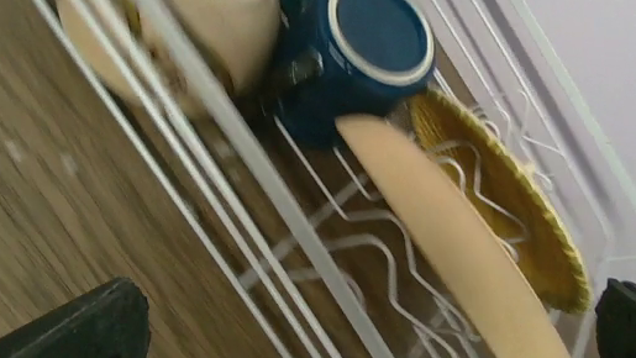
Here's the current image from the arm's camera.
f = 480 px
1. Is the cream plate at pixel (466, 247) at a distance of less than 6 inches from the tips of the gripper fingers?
Yes
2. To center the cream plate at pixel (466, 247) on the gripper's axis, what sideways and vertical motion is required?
Right 1.4 inches / down 1.6 inches
